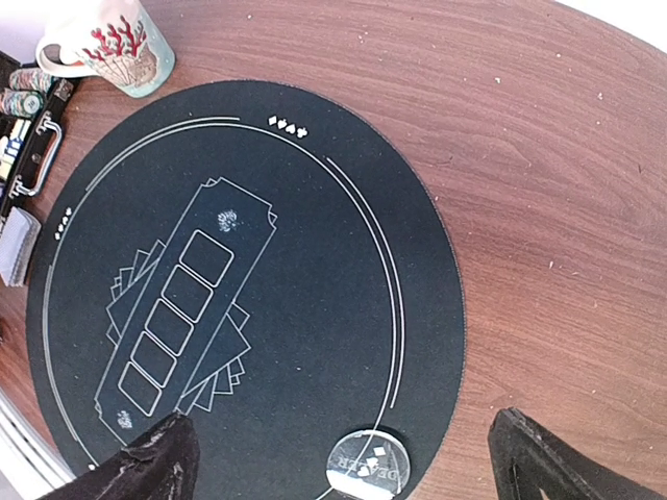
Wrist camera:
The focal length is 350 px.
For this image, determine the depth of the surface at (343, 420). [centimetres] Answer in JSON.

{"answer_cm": 24.5}

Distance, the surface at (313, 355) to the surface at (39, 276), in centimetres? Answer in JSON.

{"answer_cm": 35.2}

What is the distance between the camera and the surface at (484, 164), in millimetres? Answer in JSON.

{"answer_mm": 267}

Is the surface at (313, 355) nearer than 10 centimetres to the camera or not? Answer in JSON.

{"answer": false}

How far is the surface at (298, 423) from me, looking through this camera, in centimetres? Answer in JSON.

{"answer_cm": 24.9}

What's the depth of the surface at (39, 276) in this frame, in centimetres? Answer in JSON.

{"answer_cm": 32.1}

